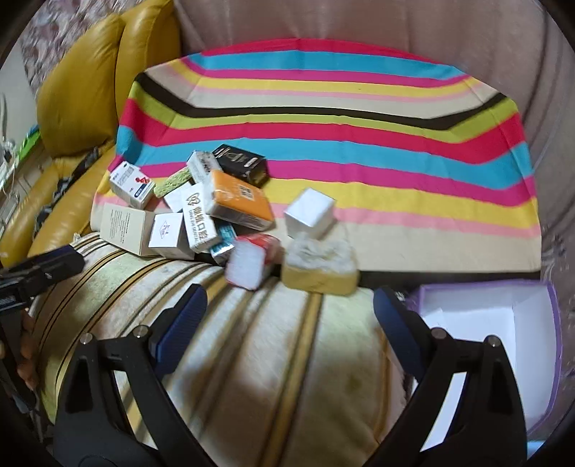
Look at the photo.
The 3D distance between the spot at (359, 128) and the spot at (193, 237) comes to 35.1 cm.
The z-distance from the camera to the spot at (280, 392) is 10.1 cm.
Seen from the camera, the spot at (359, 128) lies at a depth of 38.2 cm.
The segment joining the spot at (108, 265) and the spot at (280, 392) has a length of 22.1 cm.
